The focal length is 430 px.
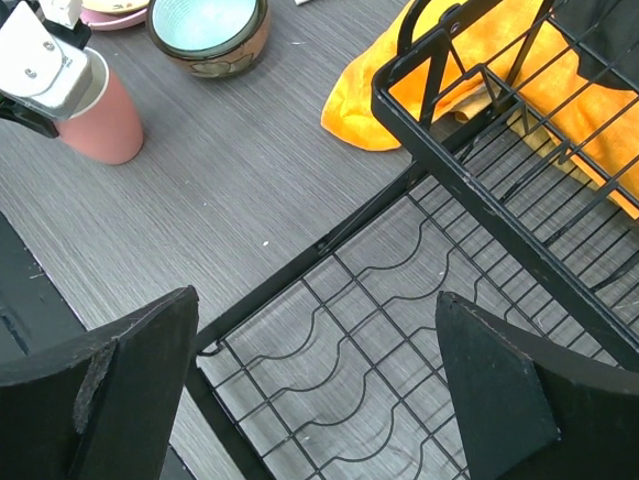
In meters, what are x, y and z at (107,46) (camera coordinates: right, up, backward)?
(-0.261, 0.237, -0.531)

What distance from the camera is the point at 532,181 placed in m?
0.403

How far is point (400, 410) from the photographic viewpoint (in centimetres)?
35.9

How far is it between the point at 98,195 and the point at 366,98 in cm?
30.8

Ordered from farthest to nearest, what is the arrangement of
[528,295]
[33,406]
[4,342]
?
[4,342]
[528,295]
[33,406]

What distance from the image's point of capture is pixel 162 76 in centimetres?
50.8

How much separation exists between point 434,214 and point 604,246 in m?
0.151

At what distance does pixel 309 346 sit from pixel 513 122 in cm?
28.6

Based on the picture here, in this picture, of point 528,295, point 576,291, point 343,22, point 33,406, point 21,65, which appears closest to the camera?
point 33,406

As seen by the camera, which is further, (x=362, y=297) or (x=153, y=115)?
(x=153, y=115)

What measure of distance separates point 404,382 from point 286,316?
11.9cm

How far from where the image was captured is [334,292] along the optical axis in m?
0.396

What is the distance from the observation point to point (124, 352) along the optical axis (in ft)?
0.317

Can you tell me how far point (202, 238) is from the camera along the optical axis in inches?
17.45

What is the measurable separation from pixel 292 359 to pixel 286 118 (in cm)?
25.5

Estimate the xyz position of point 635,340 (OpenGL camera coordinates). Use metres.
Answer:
(0.106, -0.034, -0.142)

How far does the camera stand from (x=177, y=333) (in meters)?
0.130

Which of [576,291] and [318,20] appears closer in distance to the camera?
[576,291]

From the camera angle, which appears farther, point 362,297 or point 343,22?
point 343,22

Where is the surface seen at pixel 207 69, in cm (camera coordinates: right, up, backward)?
(-11.6, 17.5, -44.6)

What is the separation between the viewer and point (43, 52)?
0.811 feet

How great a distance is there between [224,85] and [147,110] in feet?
0.307

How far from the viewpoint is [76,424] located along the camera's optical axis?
0.256ft
